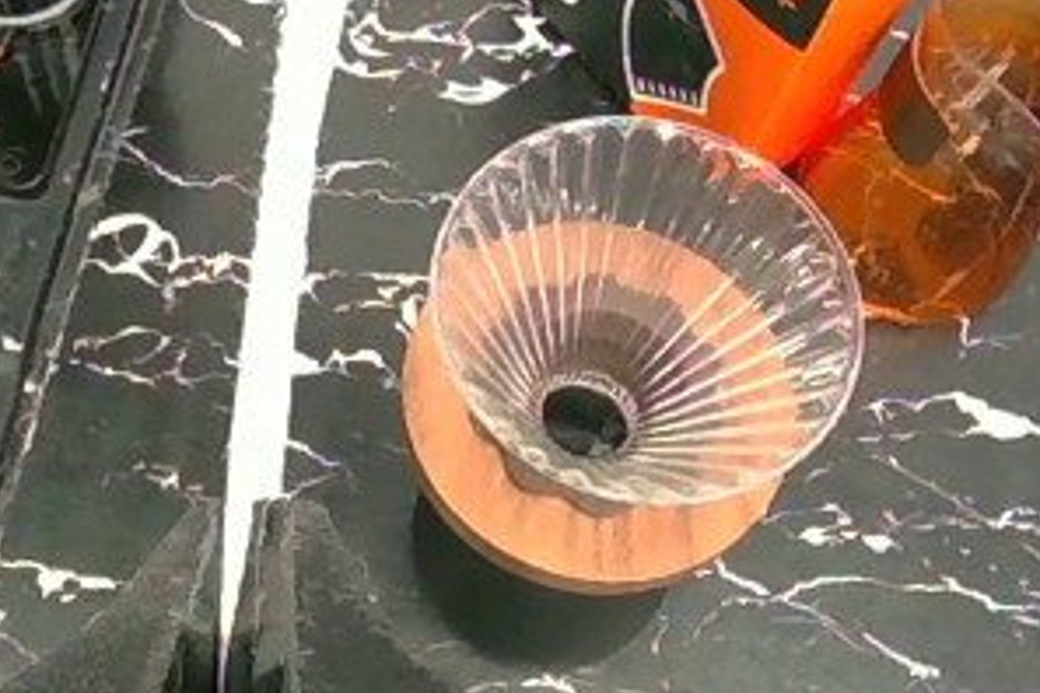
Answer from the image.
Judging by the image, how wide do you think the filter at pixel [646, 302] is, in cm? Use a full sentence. A grasp on the filter at pixel [646, 302] requires a jaw opening of about 10.0 cm.
